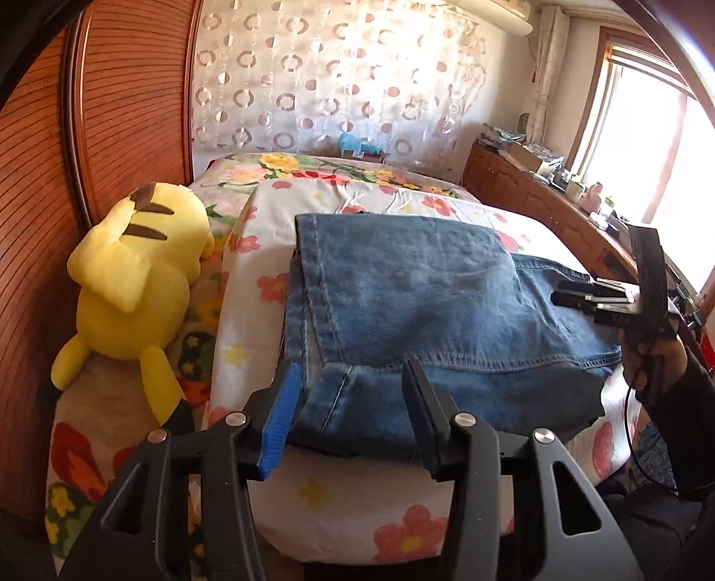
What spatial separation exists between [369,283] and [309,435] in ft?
0.417

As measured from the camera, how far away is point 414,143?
1.942m

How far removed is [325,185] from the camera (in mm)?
432

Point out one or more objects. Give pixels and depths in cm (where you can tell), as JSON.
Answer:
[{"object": "wooden slatted wall", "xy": [112, 112]}, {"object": "wooden cabinet", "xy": [536, 201], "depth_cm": 146.4}, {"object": "yellow plush toy", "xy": [134, 286], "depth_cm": 30.7}]

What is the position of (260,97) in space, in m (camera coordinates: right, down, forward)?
(-0.658, -1.466, 1.513)

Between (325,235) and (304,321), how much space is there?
3.36 inches

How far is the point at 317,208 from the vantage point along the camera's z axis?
1.209 ft

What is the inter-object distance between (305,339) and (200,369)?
33.1cm

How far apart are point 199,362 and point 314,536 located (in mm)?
393

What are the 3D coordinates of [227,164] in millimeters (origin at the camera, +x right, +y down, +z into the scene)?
(-578, -635, 1077)

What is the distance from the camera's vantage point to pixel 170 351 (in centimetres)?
41.5

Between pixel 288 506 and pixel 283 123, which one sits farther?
pixel 283 123

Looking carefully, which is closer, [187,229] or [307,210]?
[307,210]

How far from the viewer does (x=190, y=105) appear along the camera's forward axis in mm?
805

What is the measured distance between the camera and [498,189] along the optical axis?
5.908 ft

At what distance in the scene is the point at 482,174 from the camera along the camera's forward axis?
1.950 metres

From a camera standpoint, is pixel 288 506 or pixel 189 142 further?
pixel 189 142

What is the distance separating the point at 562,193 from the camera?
1430 mm
